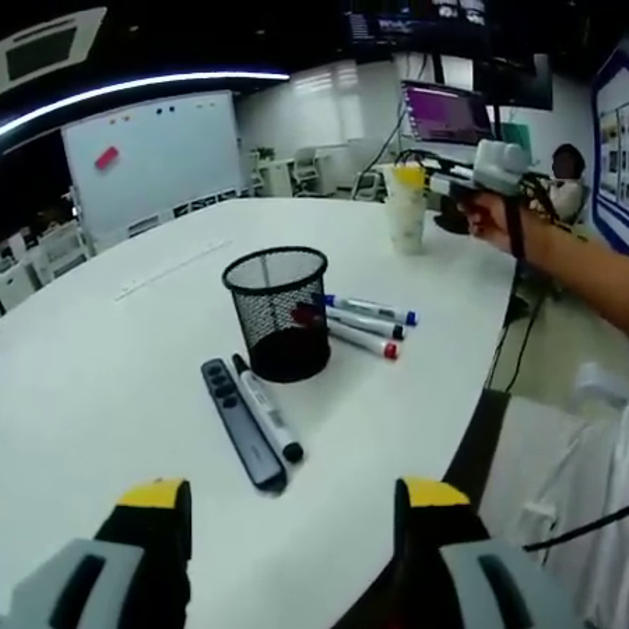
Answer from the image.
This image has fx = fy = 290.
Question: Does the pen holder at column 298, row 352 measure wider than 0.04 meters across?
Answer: yep

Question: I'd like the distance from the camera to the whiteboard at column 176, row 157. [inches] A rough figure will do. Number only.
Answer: 46

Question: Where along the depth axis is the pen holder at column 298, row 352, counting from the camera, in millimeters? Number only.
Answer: 253

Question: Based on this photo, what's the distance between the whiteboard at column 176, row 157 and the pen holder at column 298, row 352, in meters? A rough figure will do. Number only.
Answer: 1.40

